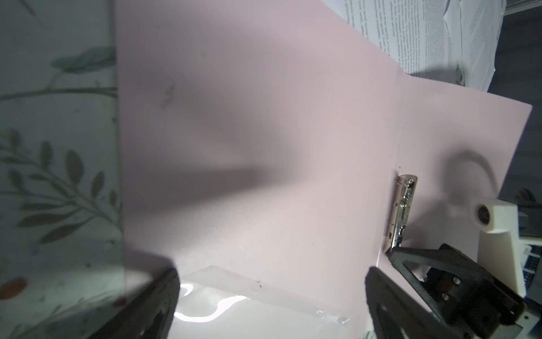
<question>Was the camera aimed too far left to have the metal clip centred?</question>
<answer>yes</answer>
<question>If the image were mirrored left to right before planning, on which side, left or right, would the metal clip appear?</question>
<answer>left</answer>
